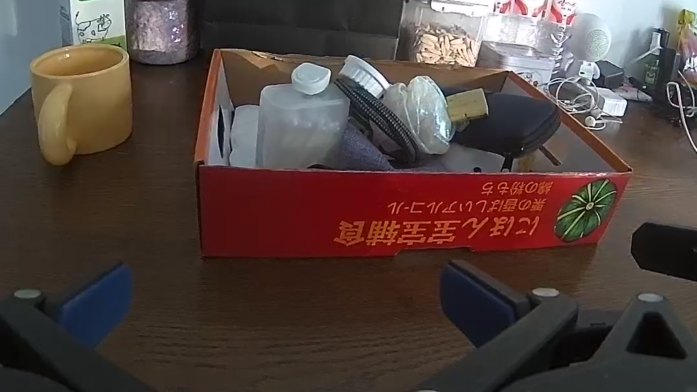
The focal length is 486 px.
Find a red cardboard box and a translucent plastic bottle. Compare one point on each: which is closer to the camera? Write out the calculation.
Red cardboard box: pixel (409, 213), depth ≈ 30.2 cm
Translucent plastic bottle: pixel (299, 128), depth ≈ 34.6 cm
Depths: 30.2 < 34.6
Answer: red cardboard box
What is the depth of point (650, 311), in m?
0.071
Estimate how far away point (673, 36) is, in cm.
72.6
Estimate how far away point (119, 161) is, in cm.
41.0
